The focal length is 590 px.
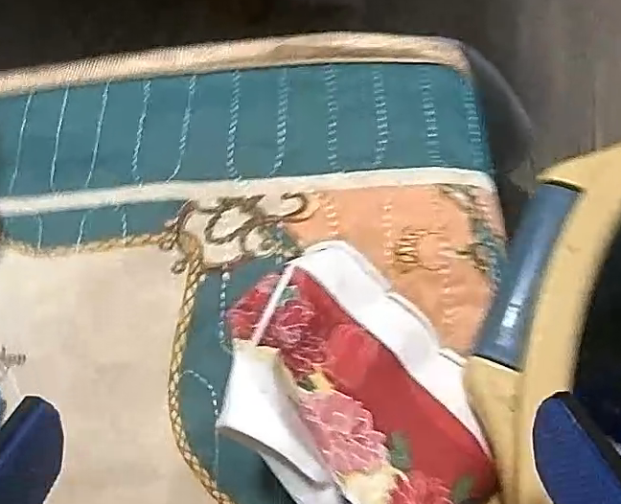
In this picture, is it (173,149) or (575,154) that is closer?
(173,149)

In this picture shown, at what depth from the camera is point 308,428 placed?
0.486 ft

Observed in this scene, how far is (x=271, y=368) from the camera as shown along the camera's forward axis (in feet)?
0.489

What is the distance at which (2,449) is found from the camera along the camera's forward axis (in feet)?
0.280

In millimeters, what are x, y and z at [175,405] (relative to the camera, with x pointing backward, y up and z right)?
(-188, -51, -45)

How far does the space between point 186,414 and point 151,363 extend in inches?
0.86

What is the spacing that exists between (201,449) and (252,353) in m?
0.053

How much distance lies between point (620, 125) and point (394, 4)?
256mm

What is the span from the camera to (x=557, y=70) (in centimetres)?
52.3

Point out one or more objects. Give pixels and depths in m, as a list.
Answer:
- red floral tissue pack (364, 412): 0.160 m

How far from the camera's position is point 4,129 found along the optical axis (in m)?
0.234

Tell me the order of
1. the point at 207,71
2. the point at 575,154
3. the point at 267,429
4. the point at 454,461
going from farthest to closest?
the point at 575,154 → the point at 207,71 → the point at 454,461 → the point at 267,429

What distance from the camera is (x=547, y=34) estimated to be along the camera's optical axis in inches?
21.31

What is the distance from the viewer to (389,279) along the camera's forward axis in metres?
0.198

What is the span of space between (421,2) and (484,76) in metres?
0.325

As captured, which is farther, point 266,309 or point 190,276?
point 190,276

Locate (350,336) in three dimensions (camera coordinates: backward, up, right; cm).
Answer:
(-17.4, -2.5, 1.2)

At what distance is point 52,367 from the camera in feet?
0.642
